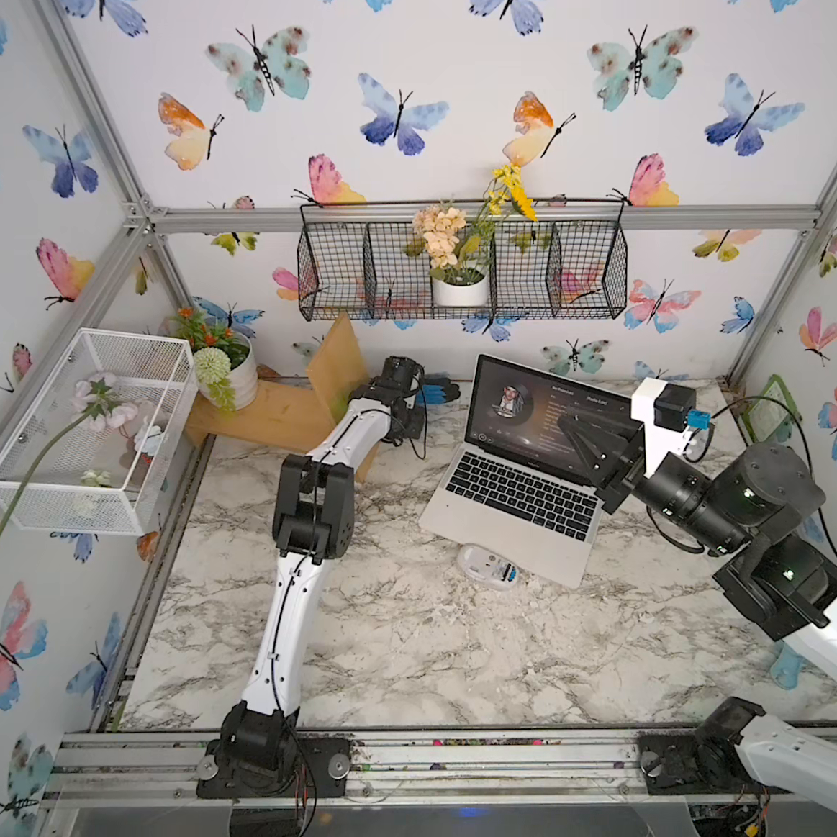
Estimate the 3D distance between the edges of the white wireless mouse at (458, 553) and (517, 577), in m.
0.108
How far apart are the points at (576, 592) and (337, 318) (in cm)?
61.9
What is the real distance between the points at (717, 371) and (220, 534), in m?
1.111
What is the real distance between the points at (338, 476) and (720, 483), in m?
0.431
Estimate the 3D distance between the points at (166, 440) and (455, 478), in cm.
52.0
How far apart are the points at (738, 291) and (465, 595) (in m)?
0.798
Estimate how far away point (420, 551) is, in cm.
96.9
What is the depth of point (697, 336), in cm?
117.3
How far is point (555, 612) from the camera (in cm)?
89.9
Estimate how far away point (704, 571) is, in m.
0.947
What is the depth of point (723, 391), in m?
1.214
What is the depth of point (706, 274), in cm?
103.7
